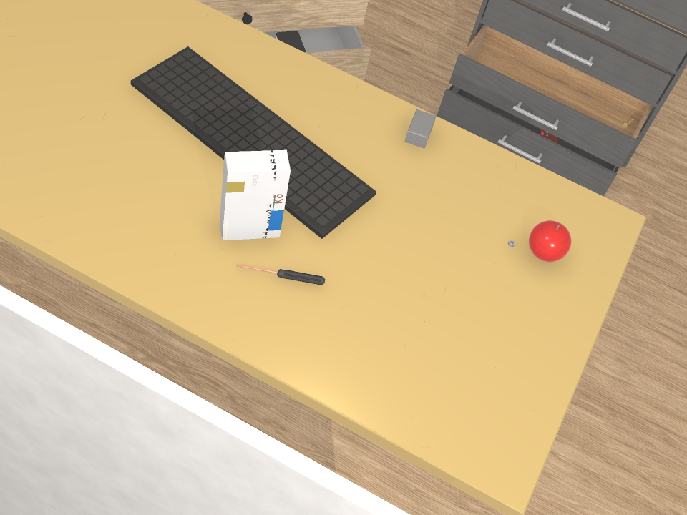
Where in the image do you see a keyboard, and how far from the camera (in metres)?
(253, 129), 1.537 metres

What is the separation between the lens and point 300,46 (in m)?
2.71

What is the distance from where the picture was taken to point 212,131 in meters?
1.52

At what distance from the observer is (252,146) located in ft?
4.97

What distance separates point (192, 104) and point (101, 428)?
1.927 ft

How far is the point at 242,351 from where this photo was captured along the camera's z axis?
4.315 feet

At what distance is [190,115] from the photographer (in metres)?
1.53

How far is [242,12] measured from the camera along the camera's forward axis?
8.000 ft

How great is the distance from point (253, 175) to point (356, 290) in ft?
0.79

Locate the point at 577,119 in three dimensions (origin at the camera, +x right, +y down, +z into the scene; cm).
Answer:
(65.3, -38.7, 262.2)

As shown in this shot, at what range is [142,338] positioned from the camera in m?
2.28

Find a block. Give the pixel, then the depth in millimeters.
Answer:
(420,129), 1579 millimeters

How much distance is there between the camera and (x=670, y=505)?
88.13 inches

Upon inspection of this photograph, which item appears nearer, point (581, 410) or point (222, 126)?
point (222, 126)

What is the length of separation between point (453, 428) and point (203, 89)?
0.70 meters

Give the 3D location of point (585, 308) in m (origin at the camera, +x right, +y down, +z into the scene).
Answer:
(0.373, 0.079, 1.450)

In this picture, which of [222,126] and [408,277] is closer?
[408,277]

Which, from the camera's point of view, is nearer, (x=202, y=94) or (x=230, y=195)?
(x=230, y=195)

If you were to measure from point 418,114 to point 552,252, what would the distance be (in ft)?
1.12
